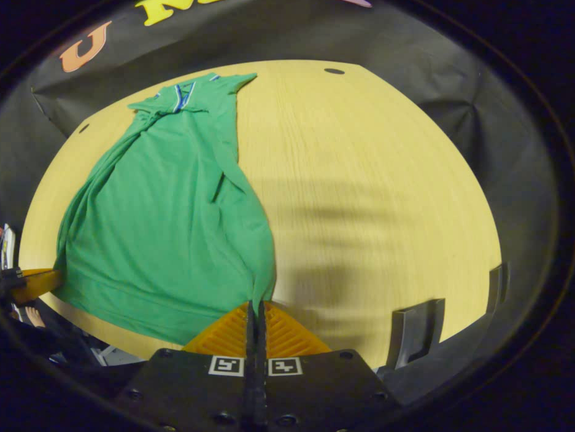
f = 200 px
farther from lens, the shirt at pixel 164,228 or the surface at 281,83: surface at 281,83
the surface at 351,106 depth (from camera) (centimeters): 27
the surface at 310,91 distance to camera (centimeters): 29
